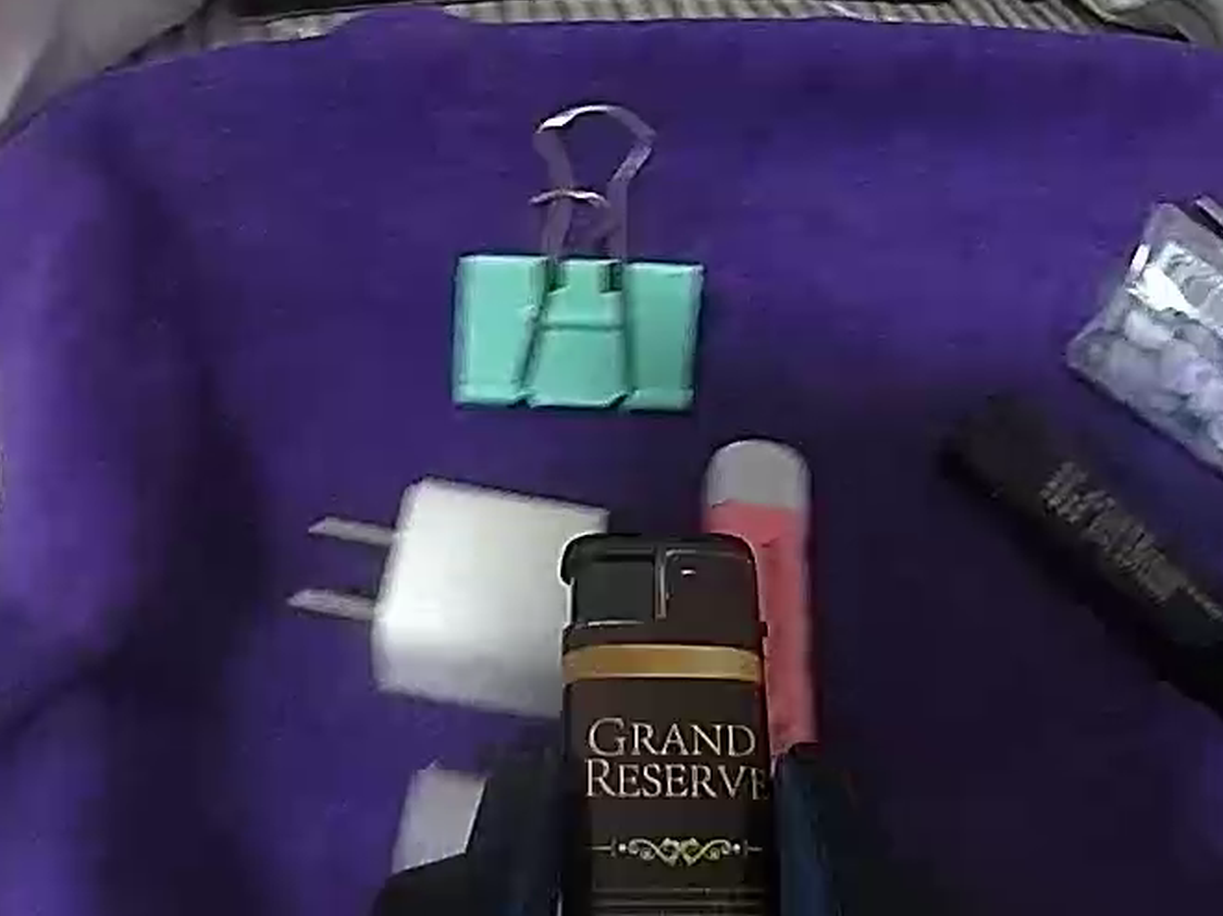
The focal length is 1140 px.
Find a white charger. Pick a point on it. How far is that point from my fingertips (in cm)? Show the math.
Where the fingertips would meet: pixel (662, 781), depth ≈ 13.1 cm
White charger: pixel (470, 607), depth ≈ 15.4 cm
Forward = object depth − fingertip depth = 15.4 − 13.1 = 2.3 cm
Right of the fingertips ≈ -2.6 cm
Down from the fingertips ≈ -1.8 cm
Straight-line distance = √(forward² + right² + down²) = √(2.3² + (-2.6)² + (-1.8)²) = 3.9 cm
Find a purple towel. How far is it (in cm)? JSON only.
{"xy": [202, 274], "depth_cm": 19.0}
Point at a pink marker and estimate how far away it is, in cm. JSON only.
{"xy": [757, 482], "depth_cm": 18.8}
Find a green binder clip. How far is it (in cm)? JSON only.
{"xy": [572, 324], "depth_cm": 19.6}
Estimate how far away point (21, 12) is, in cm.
19.3
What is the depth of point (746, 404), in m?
0.21
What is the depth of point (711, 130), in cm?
23.3
